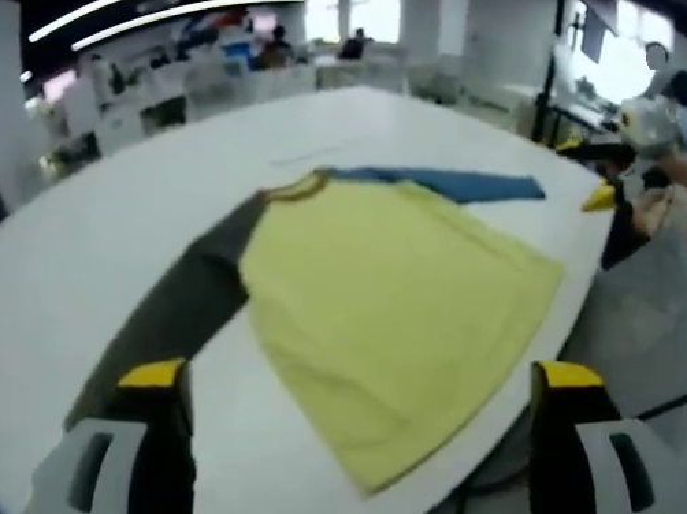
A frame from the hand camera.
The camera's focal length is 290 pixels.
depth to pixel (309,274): 34cm
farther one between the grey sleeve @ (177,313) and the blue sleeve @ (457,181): the blue sleeve
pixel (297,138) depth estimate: 68cm
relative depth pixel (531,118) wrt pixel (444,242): 136cm
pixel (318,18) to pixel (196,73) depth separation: 349cm
